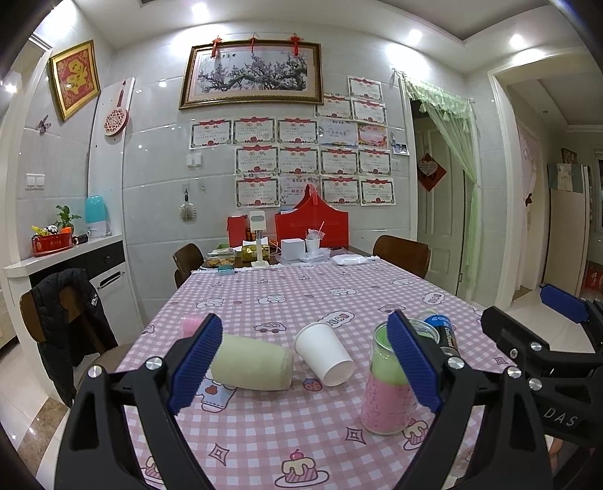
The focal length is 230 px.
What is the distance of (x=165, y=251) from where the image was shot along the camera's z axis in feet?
4.417

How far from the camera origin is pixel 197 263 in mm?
1084

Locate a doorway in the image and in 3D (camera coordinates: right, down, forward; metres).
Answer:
(445, 210), at (1.501, -0.438, 2.104)

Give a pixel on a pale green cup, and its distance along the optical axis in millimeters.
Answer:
[251,362], 275 millimeters

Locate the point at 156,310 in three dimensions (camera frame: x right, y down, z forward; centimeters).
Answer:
(-105.7, 42.2, 140.0)

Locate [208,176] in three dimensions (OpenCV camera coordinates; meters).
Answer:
(-0.594, -0.477, 1.319)

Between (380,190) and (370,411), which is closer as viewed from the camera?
(370,411)

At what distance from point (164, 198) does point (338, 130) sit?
124.3cm

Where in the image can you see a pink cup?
(190, 325)

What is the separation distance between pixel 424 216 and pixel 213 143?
2.207 metres

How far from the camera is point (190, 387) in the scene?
0.072m

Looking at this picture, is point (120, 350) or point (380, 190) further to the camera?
point (380, 190)

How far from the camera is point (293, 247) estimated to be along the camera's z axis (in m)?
1.093

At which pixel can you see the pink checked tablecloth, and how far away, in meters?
(286, 301), 0.624 meters

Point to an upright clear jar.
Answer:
(390,381)

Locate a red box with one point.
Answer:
(312, 225)

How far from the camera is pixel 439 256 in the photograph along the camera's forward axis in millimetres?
2238

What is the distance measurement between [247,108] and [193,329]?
1.411m

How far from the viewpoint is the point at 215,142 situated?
1.281 meters

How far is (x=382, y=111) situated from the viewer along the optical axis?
1.443 meters

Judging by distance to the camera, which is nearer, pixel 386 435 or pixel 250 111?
pixel 386 435

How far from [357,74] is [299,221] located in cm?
125.3

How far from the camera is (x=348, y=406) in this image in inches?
10.23
